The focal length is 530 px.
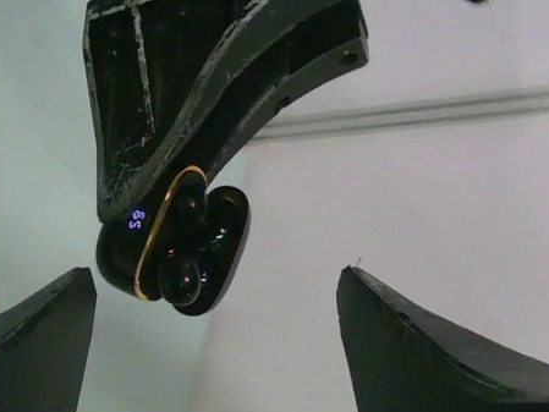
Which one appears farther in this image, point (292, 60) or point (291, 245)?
point (291, 245)

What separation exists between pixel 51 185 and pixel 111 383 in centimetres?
25.3

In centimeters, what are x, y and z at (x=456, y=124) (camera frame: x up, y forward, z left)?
(12.8, 86.1, -28.2)

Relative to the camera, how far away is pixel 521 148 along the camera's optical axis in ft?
2.63

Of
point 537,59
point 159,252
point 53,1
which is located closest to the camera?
point 159,252

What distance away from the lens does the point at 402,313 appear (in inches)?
4.24

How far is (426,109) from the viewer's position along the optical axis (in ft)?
2.88

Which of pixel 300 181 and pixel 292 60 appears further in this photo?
pixel 300 181

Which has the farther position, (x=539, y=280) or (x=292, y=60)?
(x=539, y=280)

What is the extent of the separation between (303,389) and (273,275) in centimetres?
18.5

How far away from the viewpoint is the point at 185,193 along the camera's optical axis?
0.19m

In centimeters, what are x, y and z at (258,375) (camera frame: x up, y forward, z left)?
(-24.9, 76.8, 2.5)

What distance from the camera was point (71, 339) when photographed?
0.12 meters

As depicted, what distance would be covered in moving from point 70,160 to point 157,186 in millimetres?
427

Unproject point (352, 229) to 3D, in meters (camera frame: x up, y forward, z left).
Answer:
(-0.036, 0.834, -0.118)

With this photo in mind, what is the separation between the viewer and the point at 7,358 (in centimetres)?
8.2

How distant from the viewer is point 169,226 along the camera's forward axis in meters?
0.19

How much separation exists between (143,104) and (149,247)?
54 mm

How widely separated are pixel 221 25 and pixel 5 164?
15.30 inches

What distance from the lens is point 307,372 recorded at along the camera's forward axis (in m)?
0.75

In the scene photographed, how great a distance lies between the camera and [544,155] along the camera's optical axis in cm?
78.5

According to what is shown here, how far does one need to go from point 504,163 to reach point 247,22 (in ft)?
2.32

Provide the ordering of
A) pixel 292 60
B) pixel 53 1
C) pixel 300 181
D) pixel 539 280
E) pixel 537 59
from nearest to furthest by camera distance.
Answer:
pixel 292 60 → pixel 53 1 → pixel 539 280 → pixel 537 59 → pixel 300 181
